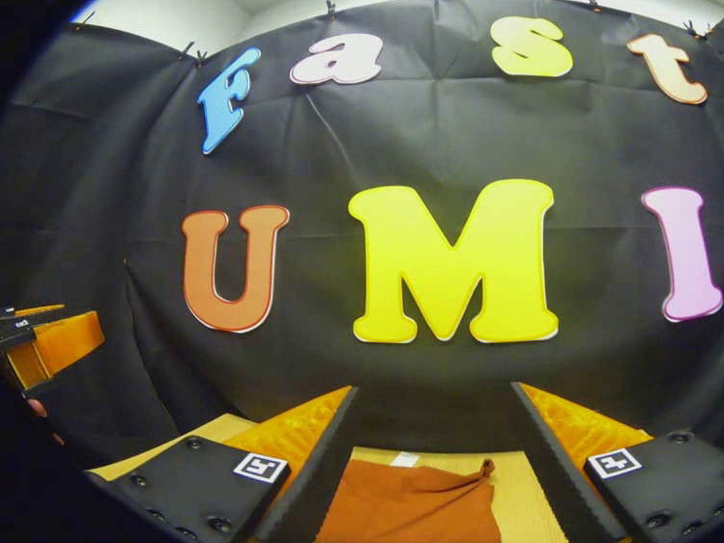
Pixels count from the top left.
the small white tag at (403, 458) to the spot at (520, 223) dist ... 619 mm
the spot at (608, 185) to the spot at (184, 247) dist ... 913 mm
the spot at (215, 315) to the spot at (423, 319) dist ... 457 mm
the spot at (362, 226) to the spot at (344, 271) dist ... 93 mm
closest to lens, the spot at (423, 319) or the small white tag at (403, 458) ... the spot at (423, 319)
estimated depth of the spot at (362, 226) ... 537 mm
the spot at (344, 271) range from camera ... 545 mm
